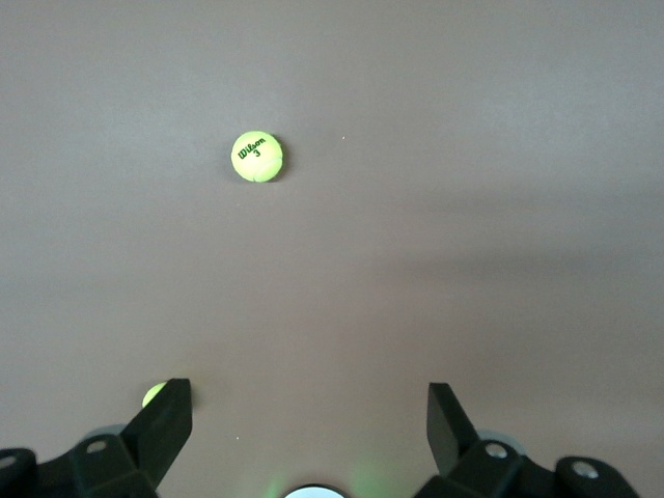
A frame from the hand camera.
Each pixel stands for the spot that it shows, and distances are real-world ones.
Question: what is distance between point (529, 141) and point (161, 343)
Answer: 64.5 centimeters.

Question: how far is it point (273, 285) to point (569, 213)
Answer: 46.1 centimeters.

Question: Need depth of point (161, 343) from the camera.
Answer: 65.0 centimeters.

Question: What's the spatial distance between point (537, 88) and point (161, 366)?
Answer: 71.4 centimeters.

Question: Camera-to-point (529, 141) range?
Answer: 57.5 centimeters.

